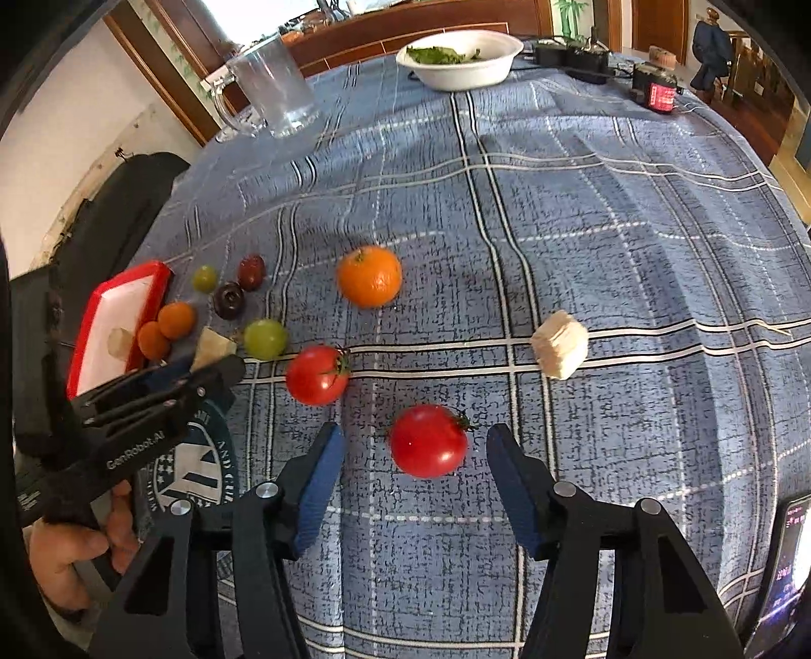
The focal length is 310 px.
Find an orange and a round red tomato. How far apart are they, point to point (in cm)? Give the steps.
Orange: pixel (370, 273), depth ≈ 15.9 cm
Round red tomato: pixel (317, 378), depth ≈ 14.6 cm
Gap in the image plane ≈ 5.9 cm
Depth gap = 15.9 − 14.6 = 1.3 cm
Distance = √(gap in the image plane² + depth gap²) = √(5.9² + 1.3²) = 6.0 cm
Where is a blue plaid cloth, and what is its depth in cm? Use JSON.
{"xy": [533, 195], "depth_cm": 18.1}
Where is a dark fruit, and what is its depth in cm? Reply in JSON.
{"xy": [229, 298], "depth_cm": 19.6}
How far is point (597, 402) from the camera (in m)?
0.130
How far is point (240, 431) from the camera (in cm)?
17.2
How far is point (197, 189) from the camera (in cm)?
34.6
